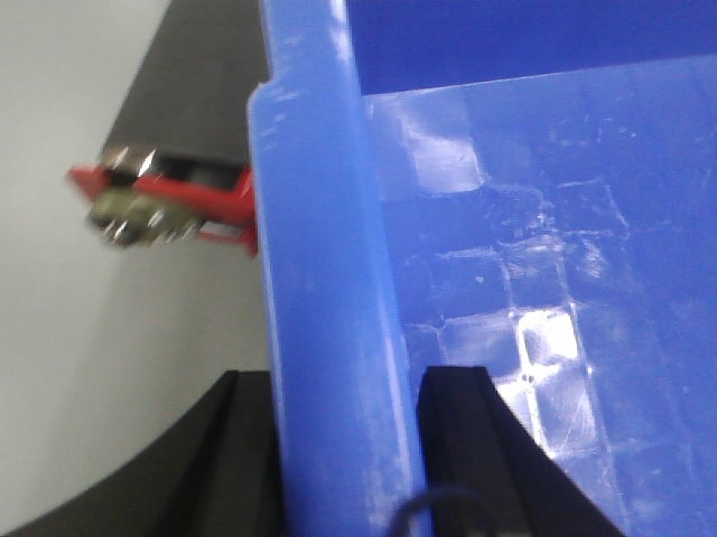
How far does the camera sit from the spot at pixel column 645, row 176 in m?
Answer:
0.278
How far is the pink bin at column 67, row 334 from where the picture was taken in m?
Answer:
Not found
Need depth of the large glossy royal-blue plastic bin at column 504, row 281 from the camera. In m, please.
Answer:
0.256
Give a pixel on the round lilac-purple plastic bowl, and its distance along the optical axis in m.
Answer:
Round lilac-purple plastic bowl not visible
